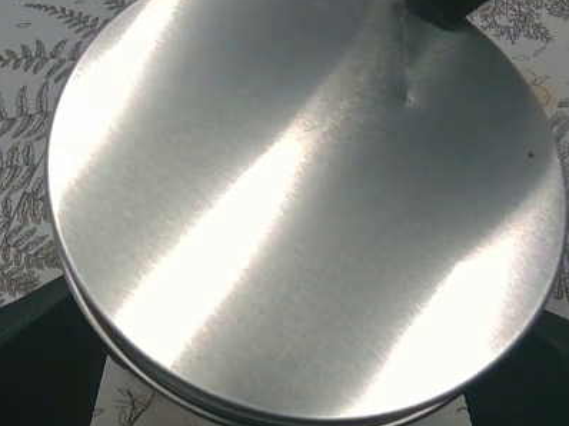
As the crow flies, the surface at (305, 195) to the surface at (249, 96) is 1.9cm.
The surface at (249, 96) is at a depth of 9.0cm.
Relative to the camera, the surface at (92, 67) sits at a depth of 8.9cm.
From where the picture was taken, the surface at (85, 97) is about 8.7cm away.
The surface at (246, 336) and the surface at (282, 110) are 3.6cm apart.
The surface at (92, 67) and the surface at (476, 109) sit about 6.4cm from each other.
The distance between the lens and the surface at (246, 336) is 7.4cm.
